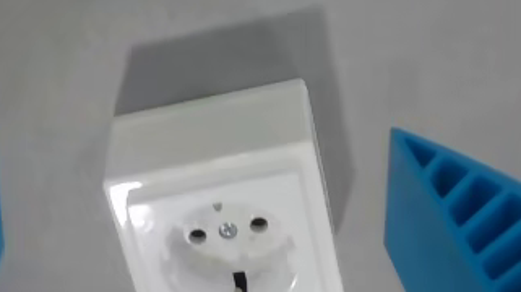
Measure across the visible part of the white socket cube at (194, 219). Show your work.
True size ≈ 6.0 cm
Edges: (119, 233), (325, 197)
Size in the image = √((325 - 119)² + (233 - 197)²) = 209 px
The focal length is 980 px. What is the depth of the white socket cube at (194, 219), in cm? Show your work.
Depth = focal length · true size / size in the image = 980 · 6.0 / 209 = 28.1 cm
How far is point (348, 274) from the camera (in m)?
0.346
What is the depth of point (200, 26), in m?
0.306
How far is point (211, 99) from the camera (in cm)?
31.4
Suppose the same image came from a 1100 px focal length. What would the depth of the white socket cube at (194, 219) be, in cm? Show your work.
Depth = focal length · true size / size in the image = 1100 · 6.0 / 209 = 31.6 cm
